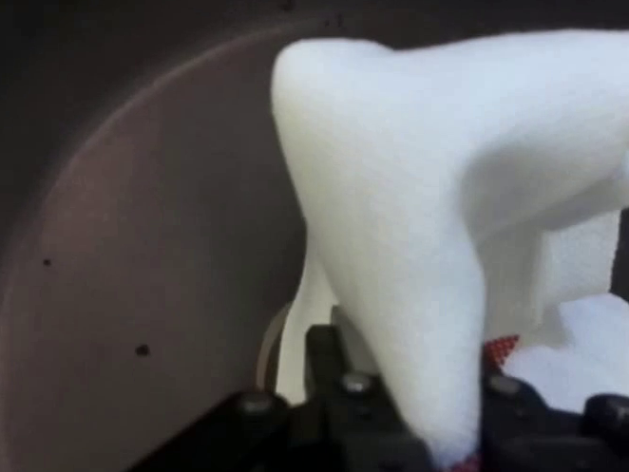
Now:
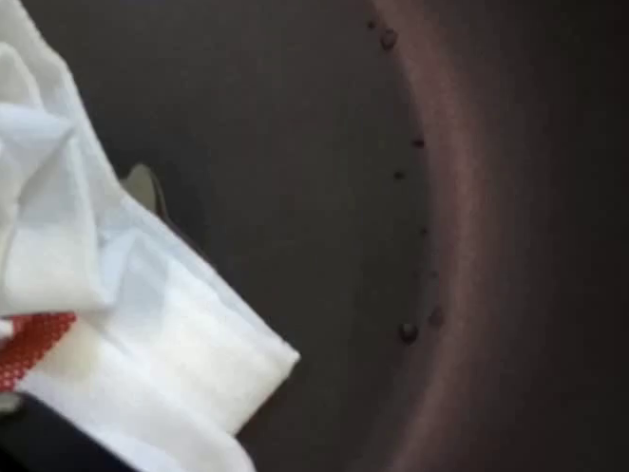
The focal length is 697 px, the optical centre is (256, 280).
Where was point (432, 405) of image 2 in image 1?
on the gripper
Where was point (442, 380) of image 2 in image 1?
on the gripper
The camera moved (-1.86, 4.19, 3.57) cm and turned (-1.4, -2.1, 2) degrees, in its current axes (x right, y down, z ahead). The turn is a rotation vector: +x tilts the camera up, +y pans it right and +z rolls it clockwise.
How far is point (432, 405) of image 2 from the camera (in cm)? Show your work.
Same point in image 1: it moves with the camera, so can't triangulate
Estimated depth ≈ 14.9 cm
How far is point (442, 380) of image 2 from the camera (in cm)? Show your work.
Same point in image 1: it moves with the camera, so can't triangulate
Estimated depth ≈ 14.2 cm
